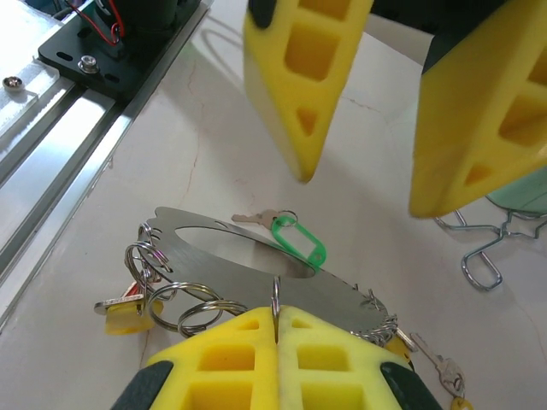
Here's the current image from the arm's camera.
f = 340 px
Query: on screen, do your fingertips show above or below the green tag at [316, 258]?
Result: Below.
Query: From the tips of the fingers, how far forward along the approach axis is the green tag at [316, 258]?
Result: 14.3 centimeters forward.
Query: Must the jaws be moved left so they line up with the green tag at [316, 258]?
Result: No.
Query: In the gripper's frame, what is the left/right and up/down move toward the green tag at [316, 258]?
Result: 3.2 centimeters right, 8.0 centimeters down.
